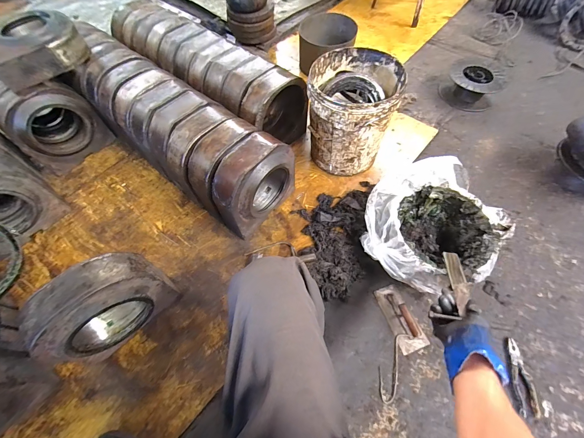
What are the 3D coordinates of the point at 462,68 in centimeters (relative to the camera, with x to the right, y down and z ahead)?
(81.3, -71.4, 127.4)

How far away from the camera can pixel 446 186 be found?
849mm

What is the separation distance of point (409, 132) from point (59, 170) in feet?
4.917

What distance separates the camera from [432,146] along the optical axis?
117.2 cm

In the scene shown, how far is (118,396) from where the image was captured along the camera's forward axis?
28.60 inches

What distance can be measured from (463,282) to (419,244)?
22.4 centimetres

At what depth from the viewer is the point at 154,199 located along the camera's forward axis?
1.067m

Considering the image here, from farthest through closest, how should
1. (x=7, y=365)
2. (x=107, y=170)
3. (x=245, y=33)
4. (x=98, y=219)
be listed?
1. (x=245, y=33)
2. (x=107, y=170)
3. (x=98, y=219)
4. (x=7, y=365)

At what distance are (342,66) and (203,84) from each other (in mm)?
528

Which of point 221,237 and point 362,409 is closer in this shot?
point 362,409

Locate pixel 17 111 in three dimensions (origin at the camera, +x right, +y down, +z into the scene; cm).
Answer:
(-92.3, -36.2, 89.9)

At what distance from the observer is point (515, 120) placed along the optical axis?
1250mm

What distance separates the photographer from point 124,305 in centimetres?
80.2

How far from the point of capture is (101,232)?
3.237 feet

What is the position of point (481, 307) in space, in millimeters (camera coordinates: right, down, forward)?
(602, 282, 851)

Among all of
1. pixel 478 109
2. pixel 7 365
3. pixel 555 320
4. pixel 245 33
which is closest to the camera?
pixel 7 365

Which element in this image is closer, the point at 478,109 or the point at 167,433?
the point at 167,433

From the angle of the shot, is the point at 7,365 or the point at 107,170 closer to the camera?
the point at 7,365

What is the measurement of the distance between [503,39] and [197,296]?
210.9 centimetres

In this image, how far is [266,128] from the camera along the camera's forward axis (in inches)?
46.93

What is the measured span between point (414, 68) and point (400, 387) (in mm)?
1510

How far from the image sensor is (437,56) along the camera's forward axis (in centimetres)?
151.2

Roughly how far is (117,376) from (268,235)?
0.599 meters
